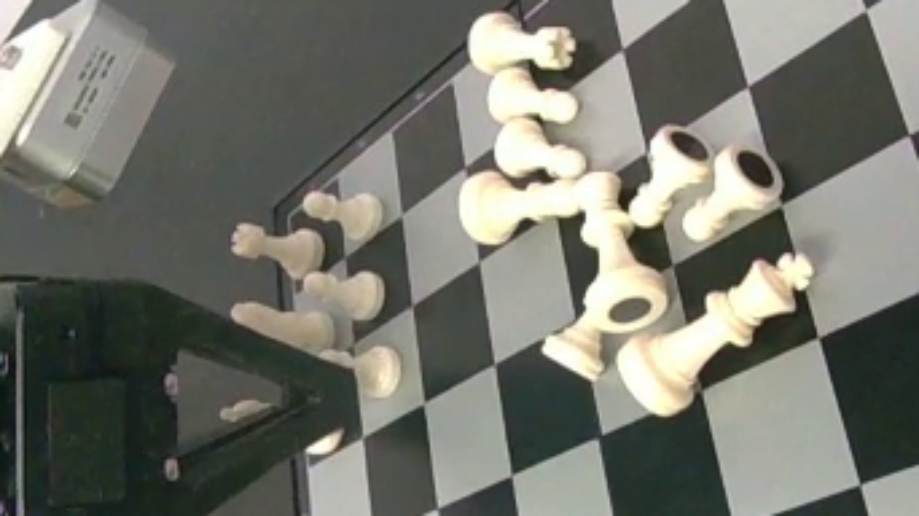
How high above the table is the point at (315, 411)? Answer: It's 5 cm up.
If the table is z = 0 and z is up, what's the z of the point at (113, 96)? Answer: It's 12 cm up.
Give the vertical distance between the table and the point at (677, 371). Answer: It's 3 cm up.
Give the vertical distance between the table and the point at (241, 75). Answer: It's 0 cm up.
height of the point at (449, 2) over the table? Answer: It's 0 cm up.
